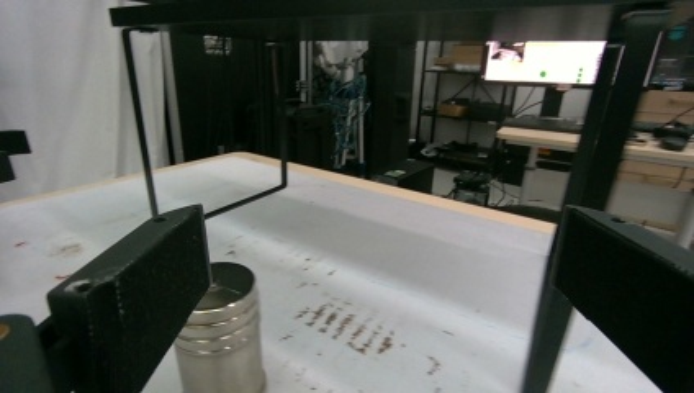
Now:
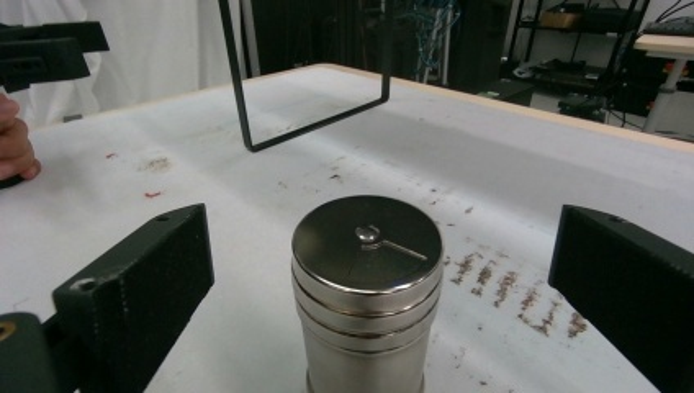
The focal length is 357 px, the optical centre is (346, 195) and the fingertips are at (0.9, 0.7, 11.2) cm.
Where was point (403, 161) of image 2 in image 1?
[289, 237]
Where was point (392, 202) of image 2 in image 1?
[234, 265]
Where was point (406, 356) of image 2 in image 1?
[240, 354]
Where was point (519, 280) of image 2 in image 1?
[355, 319]
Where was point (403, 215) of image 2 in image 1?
[234, 272]
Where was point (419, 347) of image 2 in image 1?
[249, 349]
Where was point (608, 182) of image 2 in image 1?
[436, 245]
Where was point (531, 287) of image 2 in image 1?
[362, 323]
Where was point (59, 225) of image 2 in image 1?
out of view
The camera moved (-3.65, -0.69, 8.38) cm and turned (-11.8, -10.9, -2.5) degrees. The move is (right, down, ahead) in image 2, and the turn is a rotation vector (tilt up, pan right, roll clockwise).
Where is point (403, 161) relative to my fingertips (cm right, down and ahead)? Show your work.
In image 1: (289, 237)
Lens distortion: small
Corrected for the turn = (289, 237) rotated by (11.8, 10.9, 2.5) degrees = (358, 162)
Parallax in x = 358 - 403 = -45 px
Pixels from centre = 358 - 346 = 12 px
Depth = (focal length · move right - pixels from centre · move ahead) / parallax = (357 · (-3.65) - 12 · 8.38) / (-45) = (-1303.05 - 100.56) / (-45) = -1403.61 / (-45) = 31.2 cm
Right of the camera = (x - centre x) · depth / focal length = (403 - 346) · 31.2 / 357 = 5.0 cm
Down from the camera = (y - centre y) · depth / focal length = (161 - 195) · 31.2 / 357 = -3.0 cm
Offset = (right, down, depth) - fingertips = (5.0, -3.0, 31.2) - (0.9, 0.7, 11.2) = (4.1, -3.7, 20.0) cm
Would closing now pinch that exact spot? no
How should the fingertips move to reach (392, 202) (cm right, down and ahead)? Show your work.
In image 1: (234, 265)
Lens distortion: small
Corrected for the turn = (234, 265) rotated by (11.8, 10.9, 2.5) degrees = (305, 186)
Parallax in x = 305 - 392 = -87 px
Pixels from centre = 305 - 346 = -41 px
Depth = (focal length · move right - pixels from centre · move ahead) / parallax = (357 · (-3.65) - (-41) · 8.38) / (-87) = (-1303.05 - (-343.58)) / (-87) = -959.47 / (-87) = 11.0 cm
Right of the camera = (x - centre x) · depth / focal length = (392 - 346) · 11.0 / 357 = 1.4 cm
Down from the camera = (y - centre y) · depth / focal length = (202 - 195) · 11.0 / 357 = 0.2 cm
Offset = (right, down, depth) - fingertips = (1.4, 0.2, 11.0) - (0.9, 0.7, 11.2) = (0.5, -0.5, -0.2) cm
Would closing now pinch that exact spot? yes
